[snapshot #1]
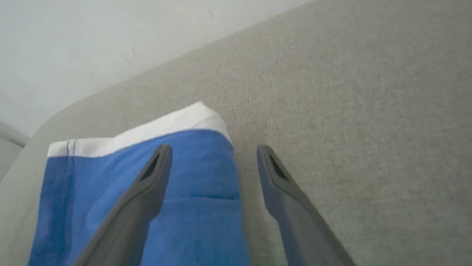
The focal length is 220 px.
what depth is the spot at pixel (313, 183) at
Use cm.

15

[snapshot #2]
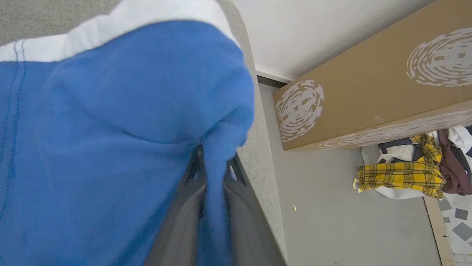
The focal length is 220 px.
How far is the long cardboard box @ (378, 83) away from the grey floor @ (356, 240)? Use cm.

61

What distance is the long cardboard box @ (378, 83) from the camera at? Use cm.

59

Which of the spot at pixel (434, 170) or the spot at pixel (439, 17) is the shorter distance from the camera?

spot at pixel (439, 17)

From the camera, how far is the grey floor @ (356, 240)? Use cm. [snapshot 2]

88

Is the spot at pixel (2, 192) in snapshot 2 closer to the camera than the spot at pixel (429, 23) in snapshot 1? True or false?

true

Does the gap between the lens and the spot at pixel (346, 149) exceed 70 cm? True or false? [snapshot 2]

true

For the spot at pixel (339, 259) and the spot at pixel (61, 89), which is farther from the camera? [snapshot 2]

spot at pixel (339, 259)

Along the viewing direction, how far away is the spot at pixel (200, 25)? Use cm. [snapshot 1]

48

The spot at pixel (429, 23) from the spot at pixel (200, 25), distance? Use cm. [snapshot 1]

41

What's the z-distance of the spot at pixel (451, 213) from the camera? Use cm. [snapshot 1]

12

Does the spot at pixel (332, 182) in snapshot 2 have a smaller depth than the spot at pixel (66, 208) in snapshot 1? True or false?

false

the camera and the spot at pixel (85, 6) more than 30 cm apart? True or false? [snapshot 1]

true

